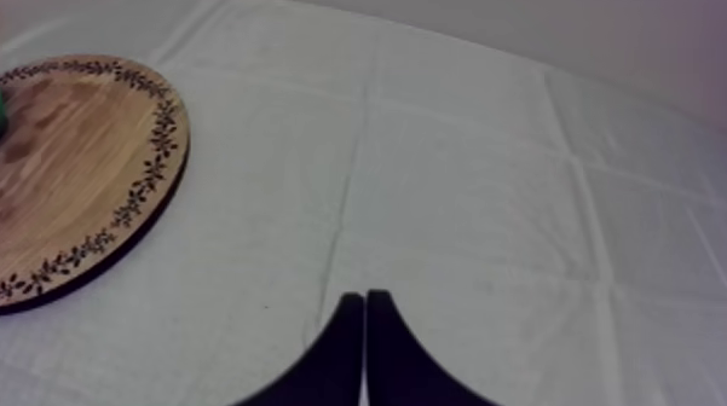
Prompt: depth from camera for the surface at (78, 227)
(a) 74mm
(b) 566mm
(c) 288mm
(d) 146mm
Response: c

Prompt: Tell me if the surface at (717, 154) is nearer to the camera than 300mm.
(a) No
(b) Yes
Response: a

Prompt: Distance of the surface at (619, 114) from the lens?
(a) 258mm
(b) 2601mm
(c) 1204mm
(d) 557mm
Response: d

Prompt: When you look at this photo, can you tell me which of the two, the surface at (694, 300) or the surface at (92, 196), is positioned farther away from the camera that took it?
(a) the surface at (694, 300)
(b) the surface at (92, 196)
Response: a

